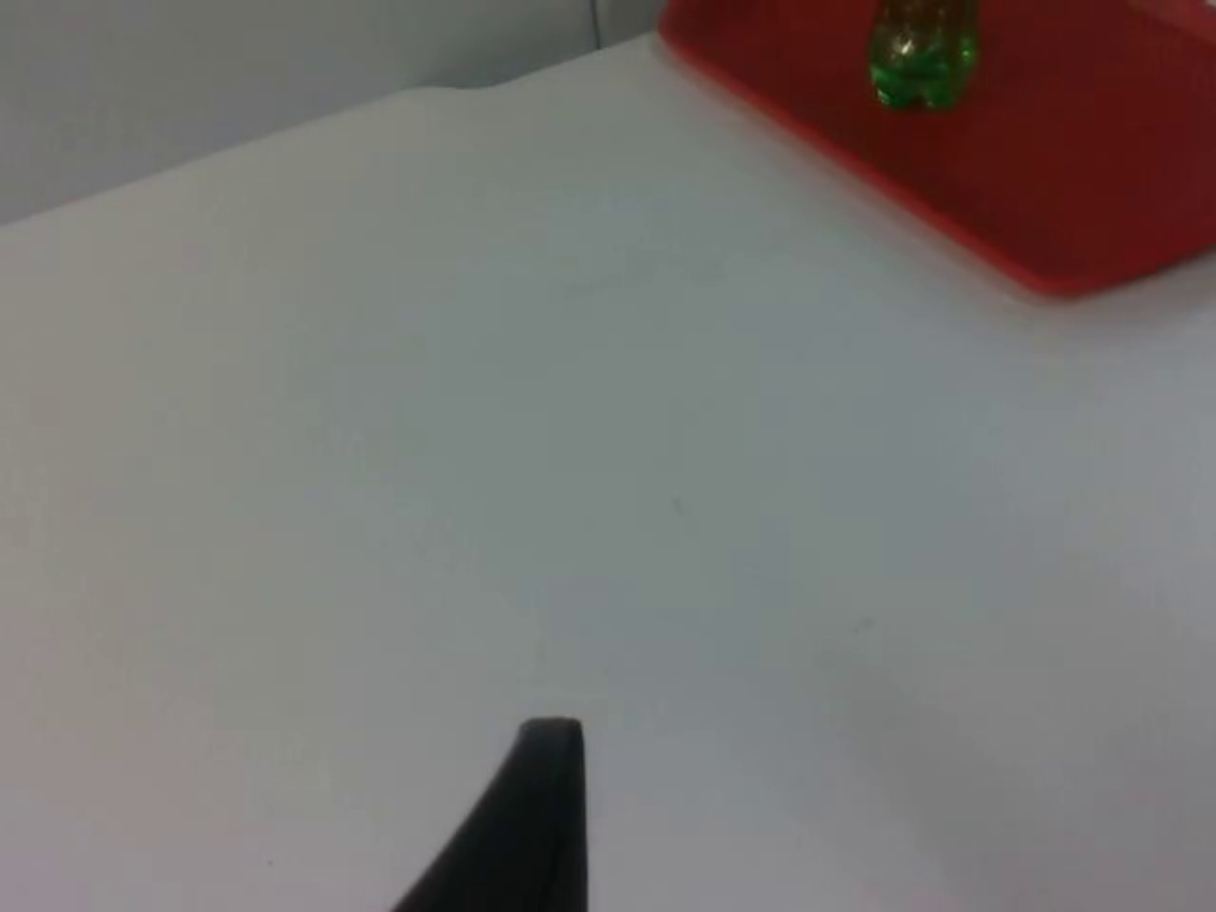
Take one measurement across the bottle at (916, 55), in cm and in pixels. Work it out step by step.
Real size ≈ 6.1 cm
Endpoints: (867, 55), (977, 55)
Size in the image = 977 − 867 = 110 px
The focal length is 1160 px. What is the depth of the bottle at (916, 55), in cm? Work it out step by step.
Depth = focal length × real size / size in the image = 1160 × 6.1 / 110 = 64.3 cm
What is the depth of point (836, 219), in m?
0.622
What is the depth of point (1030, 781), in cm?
40.9
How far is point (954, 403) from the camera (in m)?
0.528
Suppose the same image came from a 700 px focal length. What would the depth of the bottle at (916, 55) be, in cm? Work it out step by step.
Depth = focal length × real size / size in the image = 700 × 6.1 / 110 = 38.8 cm
